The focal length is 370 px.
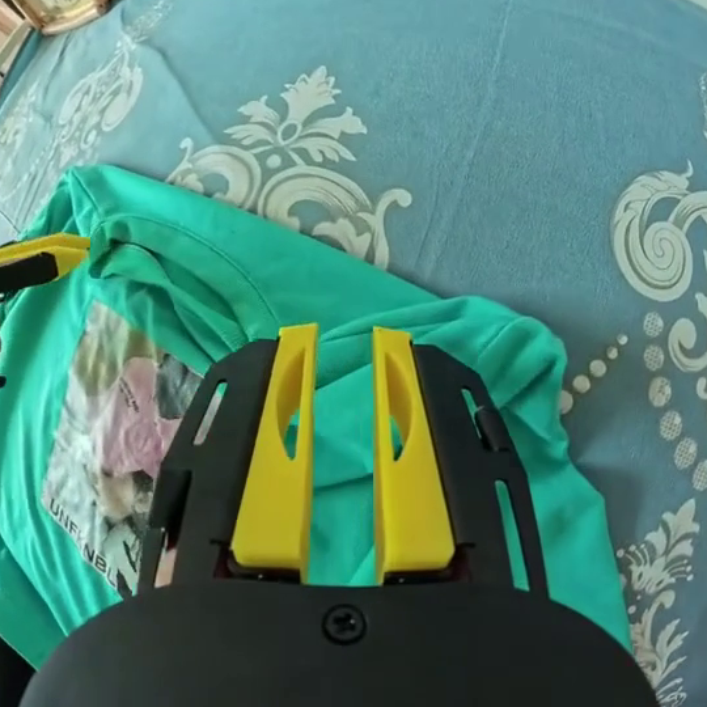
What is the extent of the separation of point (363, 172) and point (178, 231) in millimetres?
204

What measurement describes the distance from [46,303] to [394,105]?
21.25 inches

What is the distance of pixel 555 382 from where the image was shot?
0.783ft

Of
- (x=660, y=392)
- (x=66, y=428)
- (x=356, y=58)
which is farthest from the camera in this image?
(x=66, y=428)

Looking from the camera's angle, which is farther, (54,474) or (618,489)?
(54,474)

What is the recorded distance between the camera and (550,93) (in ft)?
0.870

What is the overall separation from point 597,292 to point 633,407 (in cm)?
9.6

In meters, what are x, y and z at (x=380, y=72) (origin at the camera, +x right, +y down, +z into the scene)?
(0.029, -0.294, 0.316)

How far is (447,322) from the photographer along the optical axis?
0.266 metres

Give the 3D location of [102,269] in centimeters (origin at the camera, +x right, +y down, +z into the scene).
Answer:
(-30.0, -9.9, 36.9)

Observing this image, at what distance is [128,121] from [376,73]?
0.395m

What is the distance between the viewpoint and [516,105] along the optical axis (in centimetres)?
27.5

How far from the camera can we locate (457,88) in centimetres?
29.2

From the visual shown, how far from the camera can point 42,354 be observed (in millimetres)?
424

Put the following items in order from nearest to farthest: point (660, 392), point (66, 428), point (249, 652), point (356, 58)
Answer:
point (249, 652), point (660, 392), point (356, 58), point (66, 428)

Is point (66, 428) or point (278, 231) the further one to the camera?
point (66, 428)

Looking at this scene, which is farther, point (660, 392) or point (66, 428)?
point (66, 428)

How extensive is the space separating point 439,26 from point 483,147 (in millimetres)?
176

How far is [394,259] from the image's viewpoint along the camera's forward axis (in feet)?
0.994

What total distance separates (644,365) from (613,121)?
226 mm

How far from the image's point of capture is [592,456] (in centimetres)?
24.6

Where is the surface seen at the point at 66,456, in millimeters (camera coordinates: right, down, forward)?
(-392, 144, 397)

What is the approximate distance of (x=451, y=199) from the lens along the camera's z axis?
0.955 feet
